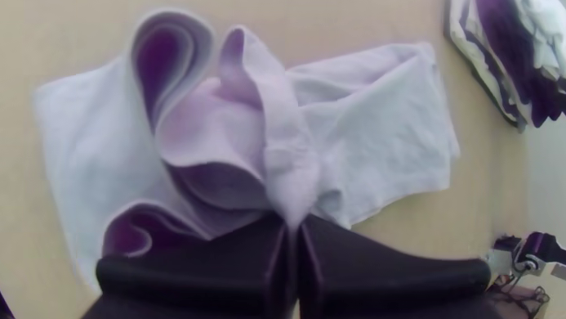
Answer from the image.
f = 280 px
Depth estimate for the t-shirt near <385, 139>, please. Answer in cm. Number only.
27

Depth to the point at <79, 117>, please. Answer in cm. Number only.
18

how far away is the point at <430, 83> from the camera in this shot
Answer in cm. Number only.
28

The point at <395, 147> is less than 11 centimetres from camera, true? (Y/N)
N.

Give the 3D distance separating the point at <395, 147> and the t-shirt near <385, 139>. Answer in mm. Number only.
15

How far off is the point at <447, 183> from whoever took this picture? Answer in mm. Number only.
294

